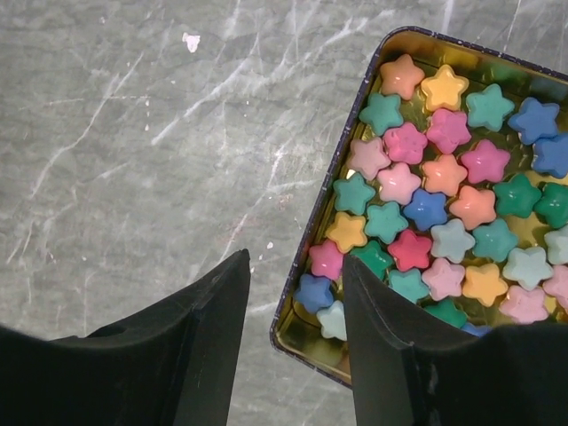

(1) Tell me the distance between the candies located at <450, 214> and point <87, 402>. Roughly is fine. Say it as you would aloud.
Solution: Twenty centimetres
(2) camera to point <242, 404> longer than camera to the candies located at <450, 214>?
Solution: Yes
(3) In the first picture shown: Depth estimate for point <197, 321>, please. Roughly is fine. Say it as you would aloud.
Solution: Eight centimetres
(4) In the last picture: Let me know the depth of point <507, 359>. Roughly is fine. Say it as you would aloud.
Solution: Three centimetres
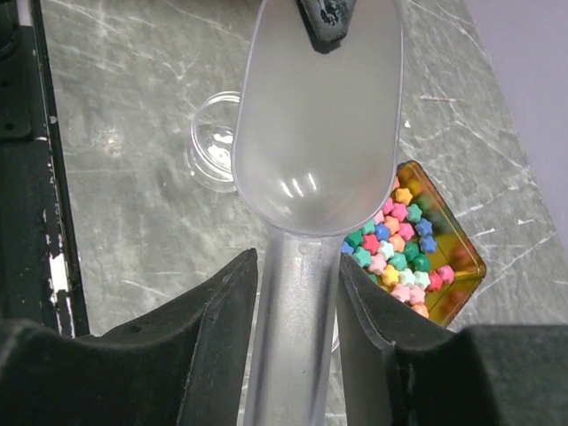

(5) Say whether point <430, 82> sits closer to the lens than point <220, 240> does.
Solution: No
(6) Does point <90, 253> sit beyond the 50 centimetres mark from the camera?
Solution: No
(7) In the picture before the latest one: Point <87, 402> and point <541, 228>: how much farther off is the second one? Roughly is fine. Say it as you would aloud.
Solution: Fifteen centimetres
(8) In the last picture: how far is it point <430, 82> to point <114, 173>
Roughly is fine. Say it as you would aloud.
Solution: Forty-nine centimetres
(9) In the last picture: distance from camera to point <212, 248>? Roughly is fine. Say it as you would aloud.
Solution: Thirty-eight centimetres
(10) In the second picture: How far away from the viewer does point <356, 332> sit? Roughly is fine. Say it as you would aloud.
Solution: Eight centimetres
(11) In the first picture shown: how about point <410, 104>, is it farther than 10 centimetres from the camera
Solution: Yes
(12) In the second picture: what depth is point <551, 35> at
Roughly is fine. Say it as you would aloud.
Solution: Sixty centimetres
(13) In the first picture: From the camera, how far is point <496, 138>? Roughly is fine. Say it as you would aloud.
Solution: Twenty centimetres
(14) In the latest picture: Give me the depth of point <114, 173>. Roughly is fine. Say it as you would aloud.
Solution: Thirty-seven centimetres
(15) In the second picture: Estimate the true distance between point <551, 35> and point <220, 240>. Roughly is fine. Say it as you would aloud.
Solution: Sixty-four centimetres
